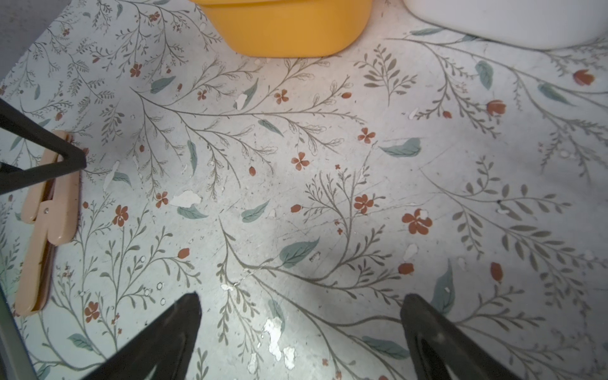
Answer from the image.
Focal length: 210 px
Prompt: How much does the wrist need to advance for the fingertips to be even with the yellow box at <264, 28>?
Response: 14 cm forward.

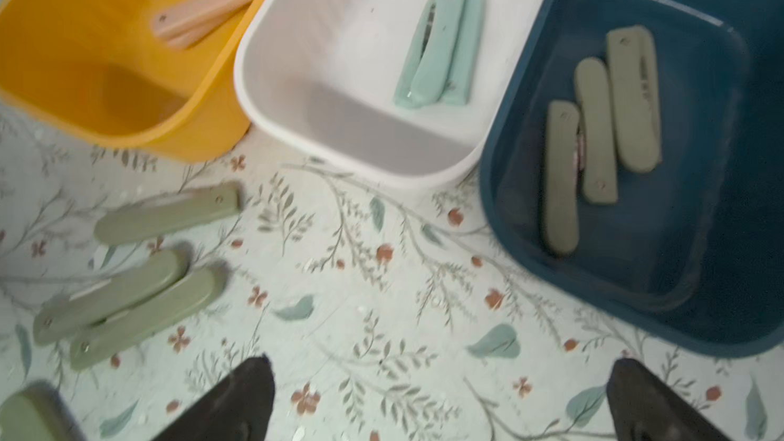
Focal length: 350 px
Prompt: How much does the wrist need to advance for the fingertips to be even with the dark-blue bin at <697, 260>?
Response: 12 cm forward.

